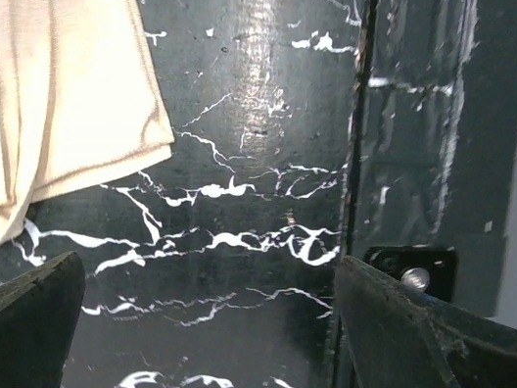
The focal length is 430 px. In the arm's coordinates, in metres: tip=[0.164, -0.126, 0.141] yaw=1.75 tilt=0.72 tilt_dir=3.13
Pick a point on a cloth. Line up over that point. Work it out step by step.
Cloth: pixel (5, 92)
Where the gripper would land: (178, 205)
Error right in the picture ≈ -0.096 m
Error up in the picture ≈ 0.068 m
Picture right, in the arm's axes = (cos(yaw), sin(yaw)) = (cos(1.75), sin(1.75)) = (-0.178, 0.984)
Picture up, in the arm's axes = (-sin(yaw), cos(yaw)) = (-0.984, -0.178)
Move = error right * picture right + error up * picture up = -0.096 * (-0.178, 0.984) + 0.068 * (-0.984, -0.178) = (-0.050, -0.107) m
Target = tip + move = (0.164, -0.126) + (-0.050, -0.107) = (0.114, -0.233) m
Distance to move = sqrt((-0.050)^2 + (-0.107)^2) = 0.118 m
Lined up already (within 0.02 m)? 0.118 >= 0.02, so no
